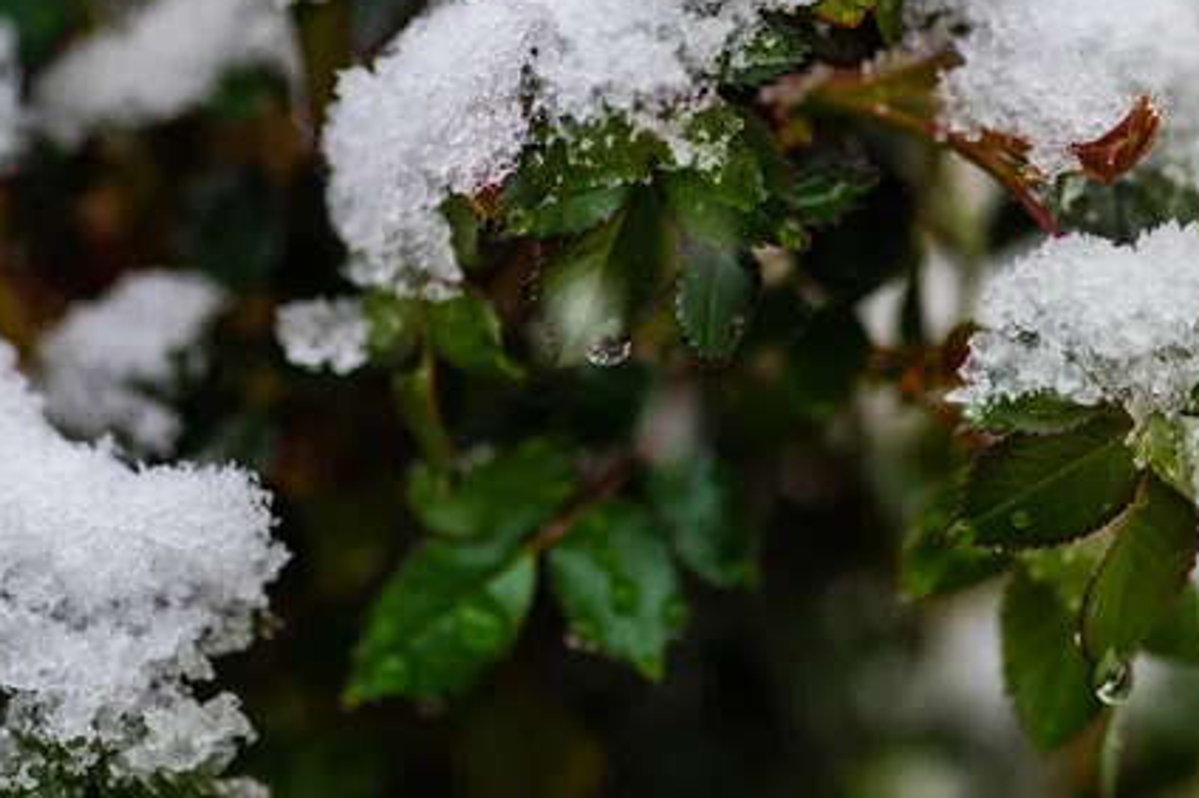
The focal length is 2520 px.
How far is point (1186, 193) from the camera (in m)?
0.473
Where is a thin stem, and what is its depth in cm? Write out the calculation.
Position in the image: (586, 502)
Opposite edges: (527, 550), (640, 457)
Size in the image = √((640 − 527)² + (550 − 457)²) = 146 px
Real size ≈ 3.1 cm
Distance = focal length × real size ÷ size in the image = 2520 × 3.1 ÷ 146 = 53.5 cm
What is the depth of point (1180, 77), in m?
0.477
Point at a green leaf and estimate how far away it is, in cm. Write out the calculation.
Position in the image: (1141, 573)
Opposite edges: (1098, 666), (1177, 493)
Size in the image = √((1177 − 1098)² + (666 − 493)²) = 190 px
Real size ≈ 3.2 cm
Distance = focal length × real size ÷ size in the image = 2520 × 3.2 ÷ 190 = 42.4 cm
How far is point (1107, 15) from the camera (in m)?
0.469
